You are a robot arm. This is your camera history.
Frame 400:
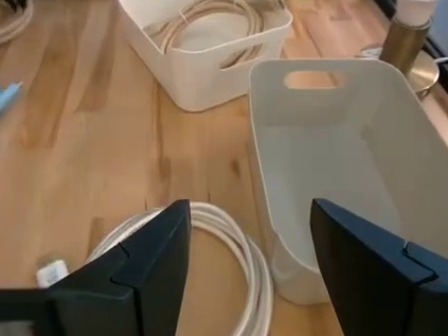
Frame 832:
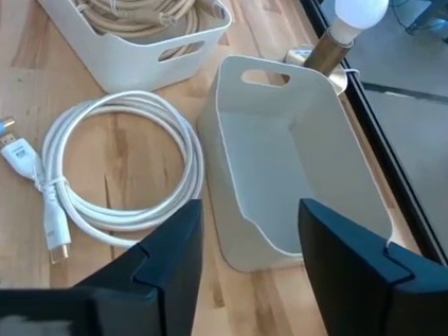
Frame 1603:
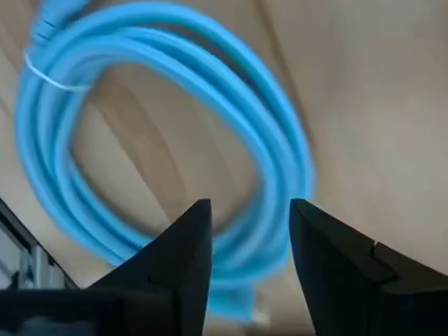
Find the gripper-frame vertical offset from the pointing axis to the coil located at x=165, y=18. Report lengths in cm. 6 cm up
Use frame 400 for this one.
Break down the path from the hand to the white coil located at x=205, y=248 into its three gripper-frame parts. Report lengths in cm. 3 cm left, 11 cm down, 14 cm forward
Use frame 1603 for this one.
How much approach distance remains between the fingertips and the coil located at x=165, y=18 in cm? about 3 cm
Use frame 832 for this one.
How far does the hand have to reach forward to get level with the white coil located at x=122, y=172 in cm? about 19 cm
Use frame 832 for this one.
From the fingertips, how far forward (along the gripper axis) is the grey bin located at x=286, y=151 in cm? about 29 cm
